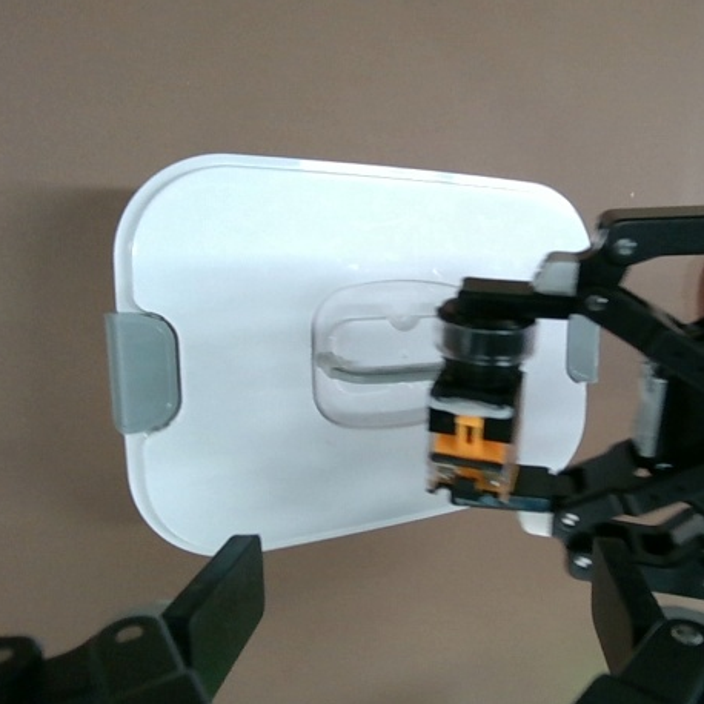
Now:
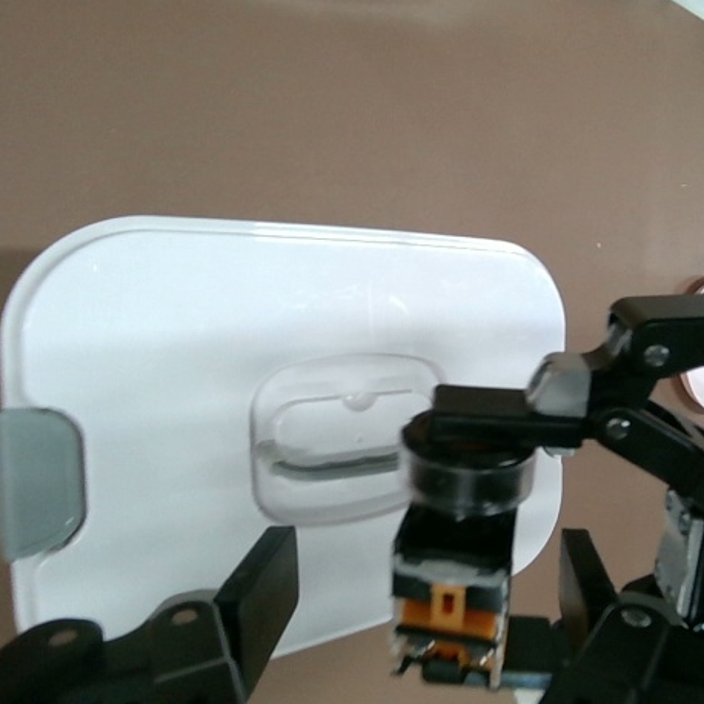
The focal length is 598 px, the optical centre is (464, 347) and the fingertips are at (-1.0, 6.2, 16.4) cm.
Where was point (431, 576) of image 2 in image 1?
[456, 409]
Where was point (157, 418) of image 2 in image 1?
[236, 327]
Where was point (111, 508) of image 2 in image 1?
[200, 398]
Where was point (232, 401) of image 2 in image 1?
[297, 316]
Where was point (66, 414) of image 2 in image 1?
[166, 319]
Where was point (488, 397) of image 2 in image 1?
[502, 284]
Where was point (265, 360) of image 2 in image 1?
[324, 282]
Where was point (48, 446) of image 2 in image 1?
[152, 344]
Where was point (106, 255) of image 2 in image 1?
[195, 187]
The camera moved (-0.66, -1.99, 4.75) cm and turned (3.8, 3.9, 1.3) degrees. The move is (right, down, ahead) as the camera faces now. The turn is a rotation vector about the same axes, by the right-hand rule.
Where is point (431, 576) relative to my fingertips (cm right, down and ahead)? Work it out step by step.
In image 1: (456, 409)
Lens distortion: small
Without the rotation = (456, 409) rotated by (-3.8, -3.9, -1.3) degrees = (417, 450)
Shift in y = 450 - 576 = -126 px
Pixels from centre = 450 - 347 = 103 px
Depth = (focal length * move down - pixels from centre * move ahead) / shift = (598 * (-1.99) - 103 * 4.75) / (-126) = (-1190.02 - 489.25) / (-126) = -1679.27 / (-126) = 13.3 cm
Right of the camera = (x - centre x) * depth / focal length = (431 - 464) * 13.3 / 598 = -0.7 cm
Down from the camera = (y - centre y) * depth / focal length = (576 - 347) * 13.3 / 598 = 5.1 cm
From the fingertips = (right, down, depth) - fingertips = (-0.7, 5.1, 13.3) - (-1.0, 6.2, 16.4) = (0.3, -1.1, -3.1) cm
Between the fingers? maybe
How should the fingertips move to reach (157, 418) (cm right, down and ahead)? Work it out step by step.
In image 1: (236, 327)
Lens distortion: small
Without the rotation = (236, 327) rotated by (-3.8, -3.9, -1.3) degrees = (188, 372)
Shift in y = 372 - 418 = -46 px
Pixels from centre = 372 - 347 = 25 px
Depth = (focal length * move down - pixels from centre * move ahead) / shift = (598 * (-1.99) - 25 * 4.75) / (-46) = (-1190.02 - 118.75) / (-46) = -1308.77 / (-46) = 28.5 cm
Right of the camera ~ -14.8 cm
Down from the camera ~ 3.4 cm
From the fingertips = (right, down, depth) - fingertips = (-14.8, 3.4, 28.5) - (-1.0, 6.2, 16.4) = (-13.8, -2.8, 12.1) cm
Between the fingers? no
